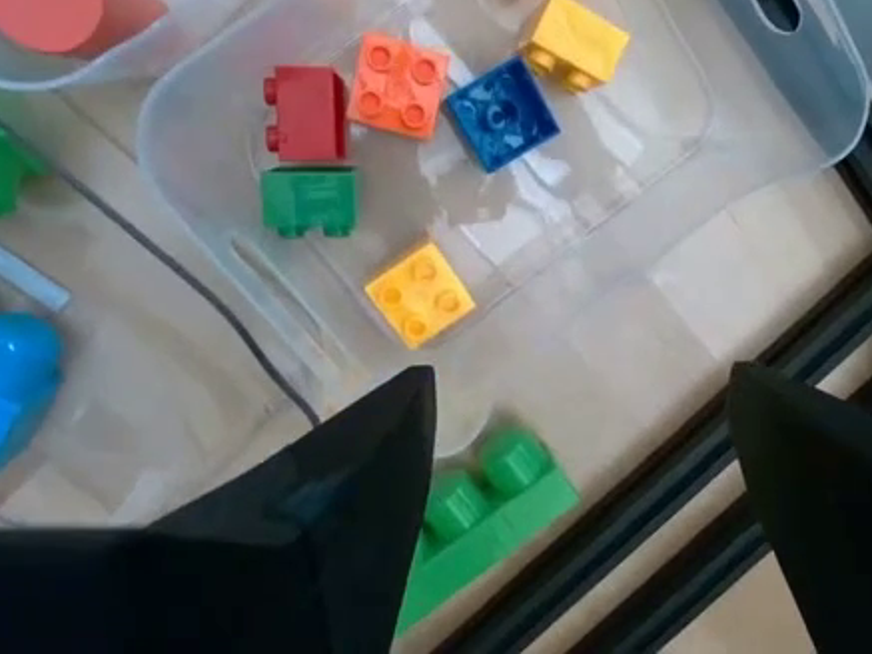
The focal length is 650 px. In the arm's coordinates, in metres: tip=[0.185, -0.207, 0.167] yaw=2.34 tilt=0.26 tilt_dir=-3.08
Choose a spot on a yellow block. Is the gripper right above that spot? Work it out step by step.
Yellow block: at (420, 294)
Where the gripper would land: (476, 274)
Error right in the picture ≈ -0.025 m
Error up in the picture ≈ -0.004 m
Picture right, in the arm's axes = (cos(yaw), sin(yaw)) = (cos(2.34), sin(2.34)) = (-0.696, 0.718)
Picture up, in the arm's axes = (-sin(yaw), cos(yaw)) = (-0.718, -0.696)
Move = error right × picture right + error up × picture up = -0.025 × (-0.696, 0.718) + (-0.004) × (-0.718, -0.696) = (0.020, -0.015) m
Goal = tip + move = (0.185, -0.207) + (0.020, -0.015) = (0.205, -0.222) m
Distance to move = √(0.020² + (-0.015)²) = 0.025 m
Lined up (within 0.02 m)? 0.025 ≥ 0.02, so no
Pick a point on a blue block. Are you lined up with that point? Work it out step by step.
Blue block: at (499, 108)
Where the gripper would land: (476, 274)
Error right in the picture ≈ 0.007 m
Error up in the picture ≈ 0.067 m
Picture right, in the arm's axes = (cos(yaw), sin(yaw)) = (cos(2.34), sin(2.34)) = (-0.696, 0.718)
Picture up, in the arm's axes = (-sin(yaw), cos(yaw)) = (-0.718, -0.696)
Move = error right × picture right + error up × picture up = 0.007 × (-0.696, 0.718) + 0.067 × (-0.718, -0.696) = (-0.053, -0.042) m
Goal = tip + move = (0.185, -0.207) + (-0.053, -0.042) = (0.132, -0.249) m
Distance to move = √((-0.053)² + (-0.042)²) = 0.068 m
Lined up (within 0.02 m)? 0.068 ≥ 0.02, so no
